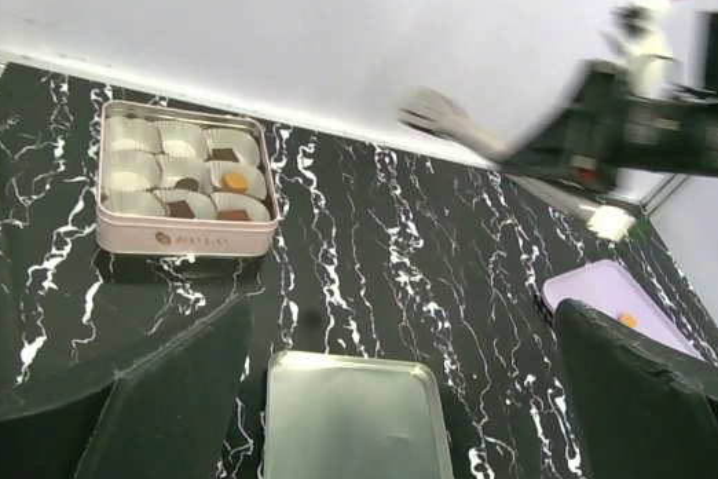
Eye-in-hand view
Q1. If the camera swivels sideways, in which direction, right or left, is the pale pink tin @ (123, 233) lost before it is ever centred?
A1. right

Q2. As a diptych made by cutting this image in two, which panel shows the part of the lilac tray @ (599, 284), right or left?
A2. right

